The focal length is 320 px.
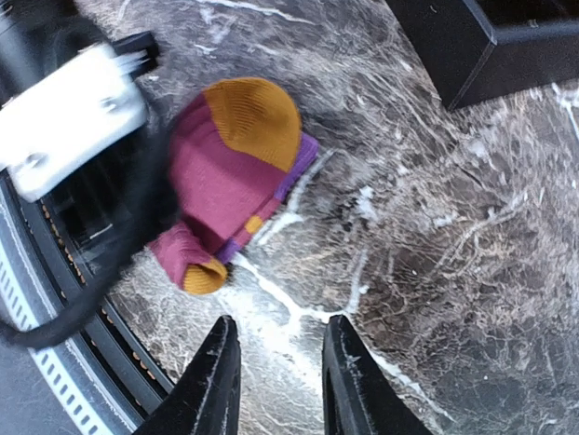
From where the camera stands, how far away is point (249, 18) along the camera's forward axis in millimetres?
204

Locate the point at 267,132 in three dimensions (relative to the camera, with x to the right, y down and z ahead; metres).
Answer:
(-0.012, -0.046, 0.170)

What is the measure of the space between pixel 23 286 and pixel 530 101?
1.419 feet

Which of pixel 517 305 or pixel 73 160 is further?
pixel 517 305

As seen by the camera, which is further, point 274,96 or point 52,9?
point 274,96

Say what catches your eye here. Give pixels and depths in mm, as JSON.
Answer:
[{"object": "striped sock", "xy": [237, 172], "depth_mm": 175}]

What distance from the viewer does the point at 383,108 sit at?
0.593 ft

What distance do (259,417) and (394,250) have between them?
0.437ft

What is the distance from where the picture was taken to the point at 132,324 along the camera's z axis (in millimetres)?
196

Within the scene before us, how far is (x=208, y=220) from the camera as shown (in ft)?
0.582

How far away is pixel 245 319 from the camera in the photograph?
0.599ft

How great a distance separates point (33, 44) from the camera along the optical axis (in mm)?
82

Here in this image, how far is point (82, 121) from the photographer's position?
2.67 inches

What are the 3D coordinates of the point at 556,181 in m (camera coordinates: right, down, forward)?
(0.172, -0.024, 0.156)

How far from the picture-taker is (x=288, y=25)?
198mm

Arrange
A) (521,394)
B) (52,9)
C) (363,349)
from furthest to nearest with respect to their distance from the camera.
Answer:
(521,394) > (52,9) > (363,349)

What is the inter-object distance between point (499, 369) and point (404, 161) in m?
0.141

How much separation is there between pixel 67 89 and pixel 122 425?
237 millimetres
